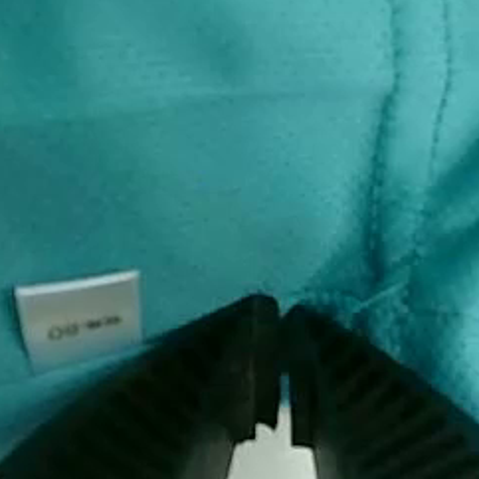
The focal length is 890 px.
the small white label at x=82, y=317 aperture needed (cm): 1.1
approx. length of the small white label at x=82, y=317 (cm): 1.6
camera depth of the teal shirt at x=109, y=24 (cm): 11.1
Distance (the small white label at x=82, y=317, the teal shirt at x=109, y=24) (cm): 4.1
